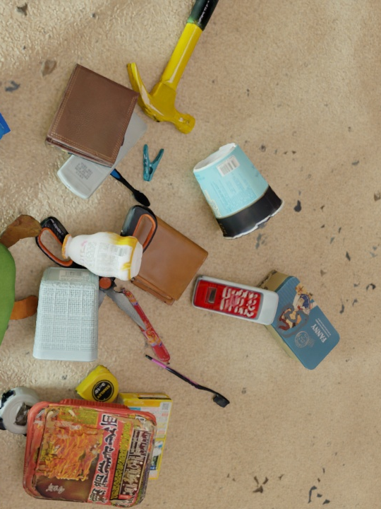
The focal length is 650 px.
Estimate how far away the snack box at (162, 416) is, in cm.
104.7
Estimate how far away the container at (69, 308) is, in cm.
91.3
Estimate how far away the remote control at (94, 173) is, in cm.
92.7
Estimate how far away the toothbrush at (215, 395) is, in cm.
107.7
